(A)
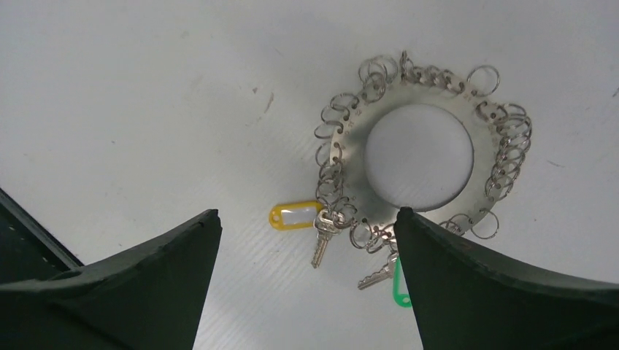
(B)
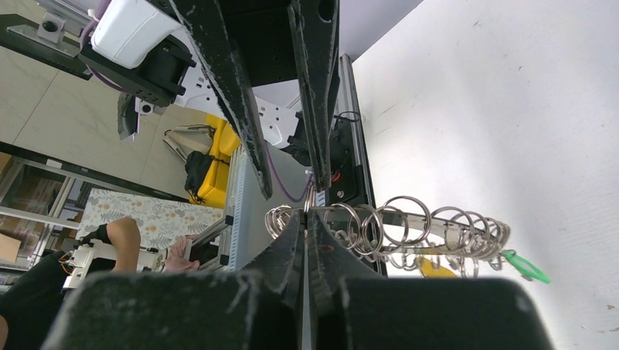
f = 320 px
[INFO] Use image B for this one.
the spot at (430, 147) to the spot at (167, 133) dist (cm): 282.7
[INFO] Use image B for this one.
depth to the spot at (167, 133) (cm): 287.1
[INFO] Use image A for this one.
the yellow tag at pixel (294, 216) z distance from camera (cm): 26.7
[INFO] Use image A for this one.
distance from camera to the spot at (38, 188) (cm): 29.7
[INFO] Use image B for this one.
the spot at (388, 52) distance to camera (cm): 67.0
